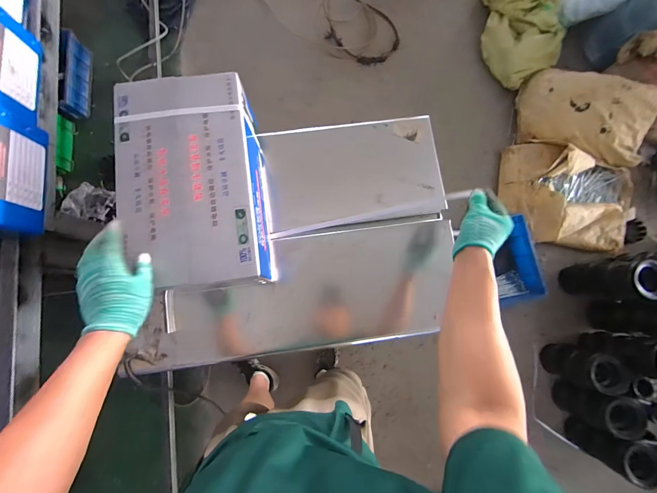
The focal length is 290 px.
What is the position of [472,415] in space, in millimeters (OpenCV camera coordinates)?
(176, 206, 350)

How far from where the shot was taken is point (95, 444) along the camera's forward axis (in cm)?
112.6

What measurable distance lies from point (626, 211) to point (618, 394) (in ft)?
2.737

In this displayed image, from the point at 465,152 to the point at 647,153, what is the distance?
920 millimetres

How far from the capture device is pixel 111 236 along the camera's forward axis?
0.426 m

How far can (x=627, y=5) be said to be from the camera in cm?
129.2

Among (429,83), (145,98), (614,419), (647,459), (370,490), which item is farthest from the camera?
(429,83)

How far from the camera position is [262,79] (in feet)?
5.151

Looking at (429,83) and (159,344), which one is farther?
(429,83)

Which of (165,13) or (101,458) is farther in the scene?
(165,13)

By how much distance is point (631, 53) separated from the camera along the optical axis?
4.384 ft

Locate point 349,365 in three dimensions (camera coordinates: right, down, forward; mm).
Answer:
(94, 540, 1305)

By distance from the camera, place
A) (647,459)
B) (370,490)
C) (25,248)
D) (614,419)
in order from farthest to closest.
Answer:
(614,419) → (647,459) → (25,248) → (370,490)

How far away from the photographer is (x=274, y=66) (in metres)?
1.586

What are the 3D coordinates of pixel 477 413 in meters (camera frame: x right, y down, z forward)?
(0.181, 0.203, 0.349)

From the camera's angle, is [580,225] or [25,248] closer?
[25,248]

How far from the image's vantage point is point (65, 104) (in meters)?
1.281

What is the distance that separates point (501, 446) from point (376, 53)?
5.803 feet

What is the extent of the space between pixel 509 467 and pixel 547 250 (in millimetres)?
1431

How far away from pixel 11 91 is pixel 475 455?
99.7 cm

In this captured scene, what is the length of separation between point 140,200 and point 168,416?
0.957 meters

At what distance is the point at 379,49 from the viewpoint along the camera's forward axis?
1548mm

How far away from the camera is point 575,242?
1.360 meters
